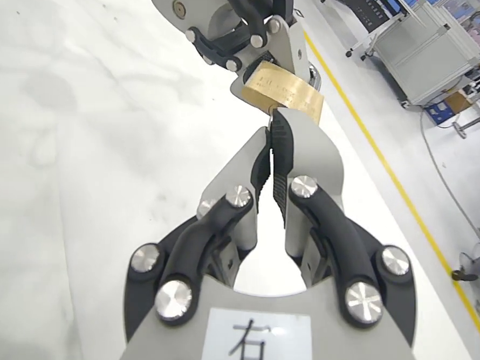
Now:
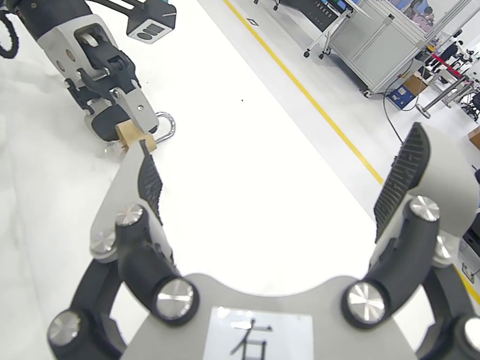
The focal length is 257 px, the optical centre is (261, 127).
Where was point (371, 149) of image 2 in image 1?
[400, 163]
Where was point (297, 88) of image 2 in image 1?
[335, 89]
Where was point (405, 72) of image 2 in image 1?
[451, 88]
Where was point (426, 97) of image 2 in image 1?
[465, 116]
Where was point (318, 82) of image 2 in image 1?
[356, 85]
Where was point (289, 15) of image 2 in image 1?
[336, 10]
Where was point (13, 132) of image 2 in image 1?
[65, 161]
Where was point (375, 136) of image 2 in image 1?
[406, 149]
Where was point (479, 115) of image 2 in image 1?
out of view
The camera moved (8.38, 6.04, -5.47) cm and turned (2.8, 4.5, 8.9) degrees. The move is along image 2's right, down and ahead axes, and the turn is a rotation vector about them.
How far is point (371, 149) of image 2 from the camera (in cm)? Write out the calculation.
Match in image 1: (400, 163)
Lens distortion: small
With the camera's turn undone = (400, 163) rotated by (-2.8, -4.5, -8.9) degrees = (380, 154)
Disparity in x = 380 - 371 = 9 px, too small to triangulate
Depth by eye ≈ 235.0 cm
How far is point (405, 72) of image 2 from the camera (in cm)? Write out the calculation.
Match in image 1: (451, 88)
Lens distortion: small
With the camera's turn undone = (451, 88) rotated by (-2.8, -4.5, -8.9) degrees = (413, 77)
Disparity in x = 413 - 405 = 8 px, too small to triangulate
Depth by eye ≈ 326.0 cm
